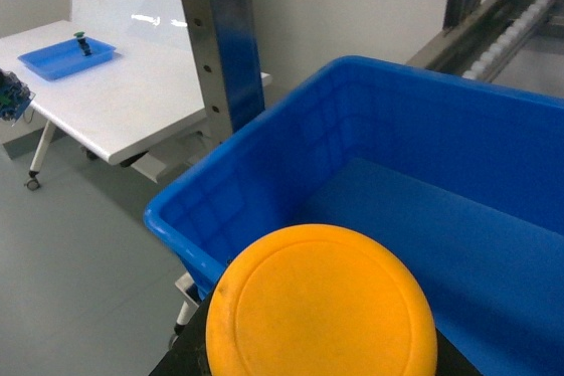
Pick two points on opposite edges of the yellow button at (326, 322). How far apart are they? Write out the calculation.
Physical size: about 3.8 cm
Opposite edges: (206, 322), (433, 322)
Size in the image = 433 - 206 = 227 px
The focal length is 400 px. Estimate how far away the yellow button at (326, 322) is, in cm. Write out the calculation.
Depth = focal length * physical size / size in the image = 400 * 3.8 / 227 = 6.7 cm
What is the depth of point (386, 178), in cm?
54.6
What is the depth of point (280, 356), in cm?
6.4
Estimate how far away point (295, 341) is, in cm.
6.5
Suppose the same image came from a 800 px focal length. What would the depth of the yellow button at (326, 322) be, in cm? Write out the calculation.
Depth = focal length * physical size / size in the image = 800 * 3.8 / 227 = 13.4 cm
